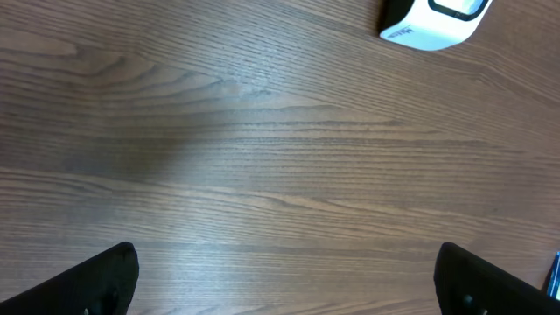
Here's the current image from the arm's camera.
Question: Work out how far the spot at x=382, y=274 is from the scanner at x=433, y=22. [inches] Format: JSON
Answer: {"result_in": 14}

Question: What's the distance to the scanner at x=433, y=22 from the camera position (inches)? Format: JSON
Answer: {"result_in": 11}

Question: Let me know the depth of the spot at x=82, y=276. [inches] Format: JSON
Answer: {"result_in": 3}

Question: Camera-to-spot at x=489, y=75 range (inches)? Format: JSON
Answer: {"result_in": 16}

Question: Which is the far one, the spot at x=446, y=290 or the spot at x=41, y=123? Format: JSON
Answer: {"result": "spot at x=41, y=123"}

